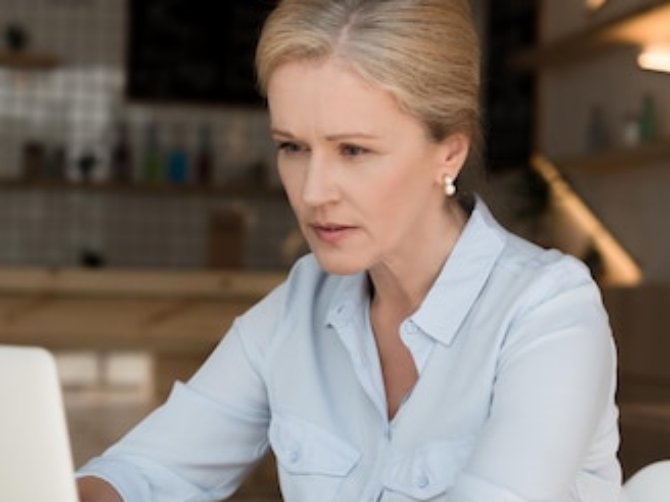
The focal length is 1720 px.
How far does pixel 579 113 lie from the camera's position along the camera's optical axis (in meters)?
6.99

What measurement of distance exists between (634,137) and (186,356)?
1950mm

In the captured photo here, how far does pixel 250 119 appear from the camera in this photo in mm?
7961

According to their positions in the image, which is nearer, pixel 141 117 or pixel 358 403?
pixel 358 403

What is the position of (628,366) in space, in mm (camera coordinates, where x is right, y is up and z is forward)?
(985, -389, 5861)

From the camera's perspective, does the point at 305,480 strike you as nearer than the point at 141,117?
Yes

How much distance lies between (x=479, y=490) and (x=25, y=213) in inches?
259

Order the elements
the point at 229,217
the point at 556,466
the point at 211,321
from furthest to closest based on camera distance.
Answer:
the point at 229,217
the point at 211,321
the point at 556,466

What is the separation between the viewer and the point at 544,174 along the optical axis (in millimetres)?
7055

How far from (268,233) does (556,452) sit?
662 cm

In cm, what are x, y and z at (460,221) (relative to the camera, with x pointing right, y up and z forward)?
(12, 3, 164)

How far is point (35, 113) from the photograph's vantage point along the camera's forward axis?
772 centimetres

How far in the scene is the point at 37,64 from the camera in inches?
298

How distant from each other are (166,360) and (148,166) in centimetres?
256

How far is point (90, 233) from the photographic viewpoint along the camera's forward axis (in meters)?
7.73

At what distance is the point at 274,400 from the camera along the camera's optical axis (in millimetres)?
1636

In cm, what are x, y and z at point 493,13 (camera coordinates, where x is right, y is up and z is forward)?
(72, 109, 793)

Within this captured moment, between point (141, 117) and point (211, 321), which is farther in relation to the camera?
point (141, 117)

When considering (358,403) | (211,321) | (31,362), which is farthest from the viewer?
(211,321)

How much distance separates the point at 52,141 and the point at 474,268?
249 inches

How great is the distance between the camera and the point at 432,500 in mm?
1479

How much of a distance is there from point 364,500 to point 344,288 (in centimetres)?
24

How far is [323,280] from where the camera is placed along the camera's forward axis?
171 centimetres
